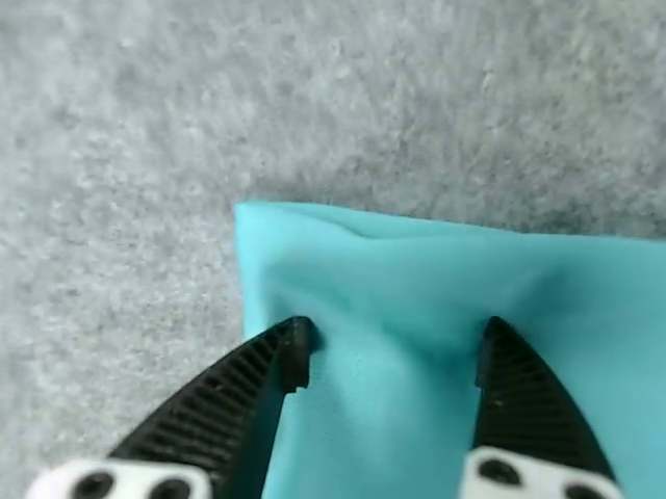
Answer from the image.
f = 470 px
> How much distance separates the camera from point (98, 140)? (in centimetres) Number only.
9.9
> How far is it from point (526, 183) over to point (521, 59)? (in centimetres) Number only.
2.5
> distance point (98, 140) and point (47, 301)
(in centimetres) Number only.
4.2
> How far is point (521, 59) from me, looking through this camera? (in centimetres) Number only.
9.2
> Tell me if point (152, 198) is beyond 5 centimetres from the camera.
yes
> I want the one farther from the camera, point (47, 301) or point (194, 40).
point (47, 301)
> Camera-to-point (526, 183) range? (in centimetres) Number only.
10.2
